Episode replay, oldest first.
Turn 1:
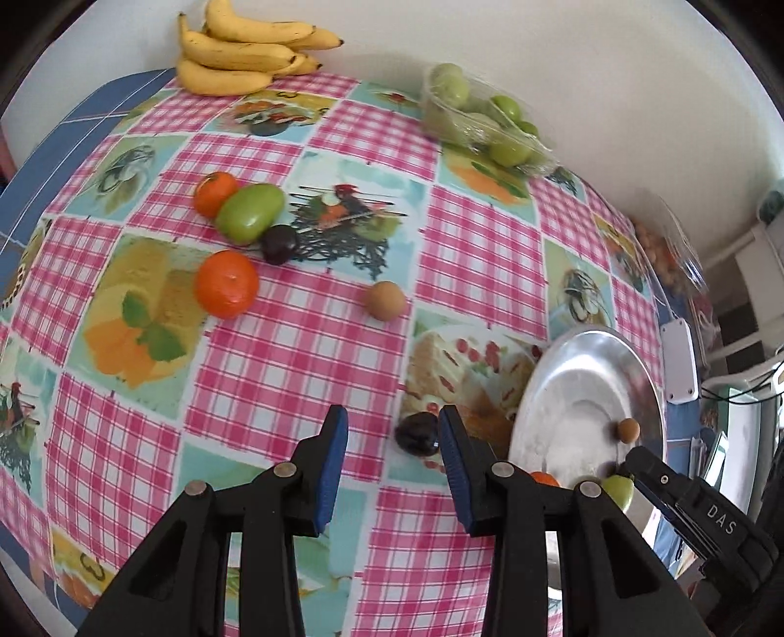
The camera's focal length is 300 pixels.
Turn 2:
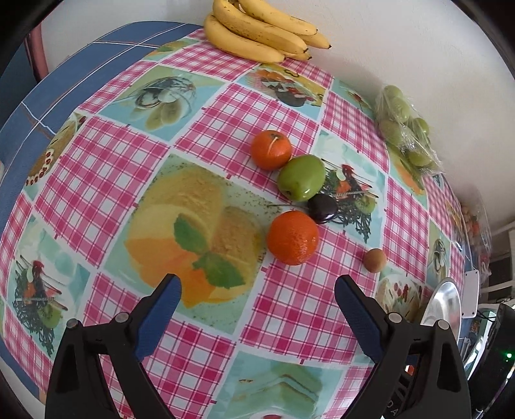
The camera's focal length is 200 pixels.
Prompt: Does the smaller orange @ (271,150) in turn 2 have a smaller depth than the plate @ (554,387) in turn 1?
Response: yes

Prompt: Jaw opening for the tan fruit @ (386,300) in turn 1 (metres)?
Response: about 0.026 metres

